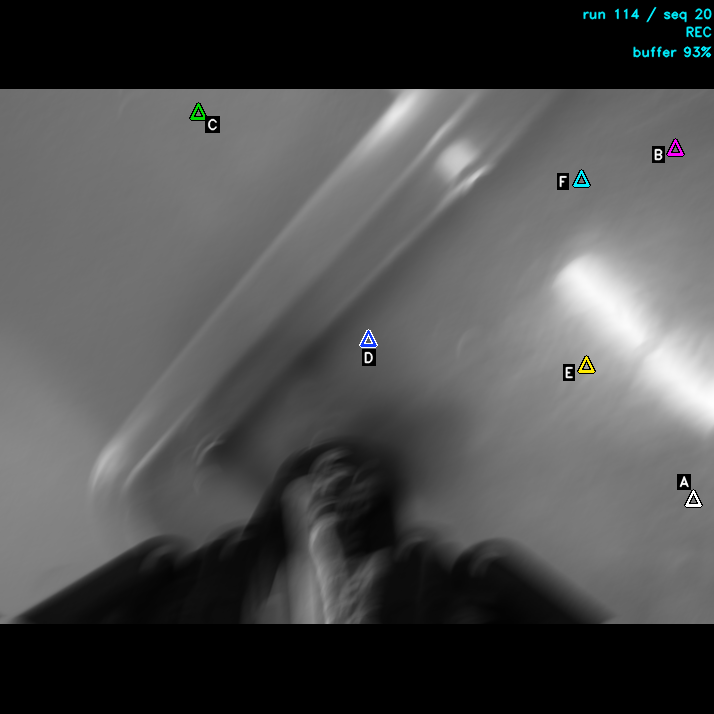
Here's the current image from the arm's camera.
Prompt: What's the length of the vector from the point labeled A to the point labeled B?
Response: 108 mm

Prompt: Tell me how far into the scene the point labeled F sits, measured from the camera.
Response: 116 mm

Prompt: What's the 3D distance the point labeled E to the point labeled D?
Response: 68 mm

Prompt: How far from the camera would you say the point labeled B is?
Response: 111 mm

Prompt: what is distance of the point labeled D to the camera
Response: 139 mm

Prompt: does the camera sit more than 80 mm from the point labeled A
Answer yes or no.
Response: yes

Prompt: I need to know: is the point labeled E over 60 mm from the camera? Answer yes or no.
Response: yes

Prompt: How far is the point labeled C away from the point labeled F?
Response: 113 mm

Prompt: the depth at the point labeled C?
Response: 130 mm

